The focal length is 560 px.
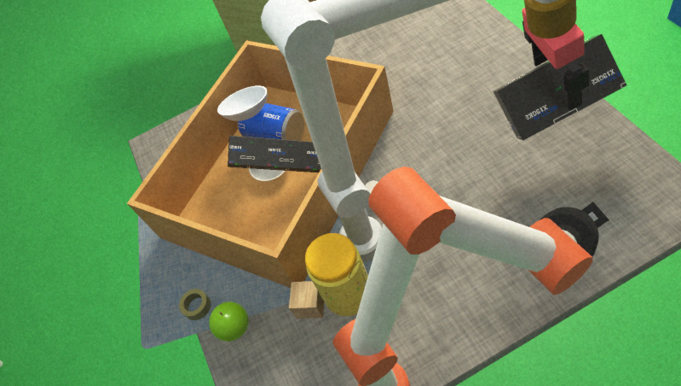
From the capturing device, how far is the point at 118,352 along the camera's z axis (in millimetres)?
1983

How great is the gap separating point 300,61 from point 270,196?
0.494 m

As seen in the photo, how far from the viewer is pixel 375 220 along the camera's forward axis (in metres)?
0.922

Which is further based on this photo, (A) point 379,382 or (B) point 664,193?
(B) point 664,193

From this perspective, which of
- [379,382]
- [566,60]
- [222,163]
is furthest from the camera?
[222,163]

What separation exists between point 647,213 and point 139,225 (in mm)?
879

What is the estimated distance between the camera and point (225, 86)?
1.076 m

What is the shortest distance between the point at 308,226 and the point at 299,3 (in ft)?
1.336

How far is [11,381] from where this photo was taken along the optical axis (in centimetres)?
200.8

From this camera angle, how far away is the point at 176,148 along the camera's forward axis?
0.998 m

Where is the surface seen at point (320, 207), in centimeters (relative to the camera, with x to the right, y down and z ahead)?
(-3.2, 2.4, 90.9)

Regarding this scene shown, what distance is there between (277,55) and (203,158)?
9.62 inches

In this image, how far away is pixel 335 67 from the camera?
3.412 feet

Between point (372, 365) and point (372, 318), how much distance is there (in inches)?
2.87

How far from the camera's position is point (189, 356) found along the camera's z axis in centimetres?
191.6

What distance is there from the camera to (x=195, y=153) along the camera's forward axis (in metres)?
1.048

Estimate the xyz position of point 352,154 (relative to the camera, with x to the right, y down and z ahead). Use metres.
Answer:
(0.020, -0.065, 0.967)

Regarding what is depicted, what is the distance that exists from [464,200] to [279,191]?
33.4cm

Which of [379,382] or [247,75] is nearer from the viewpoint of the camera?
[379,382]

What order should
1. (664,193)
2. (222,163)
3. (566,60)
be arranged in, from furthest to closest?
1. (222,163)
2. (664,193)
3. (566,60)

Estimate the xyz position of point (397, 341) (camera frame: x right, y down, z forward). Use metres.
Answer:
(0.085, 0.221, 0.837)

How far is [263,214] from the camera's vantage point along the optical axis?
1.014 metres
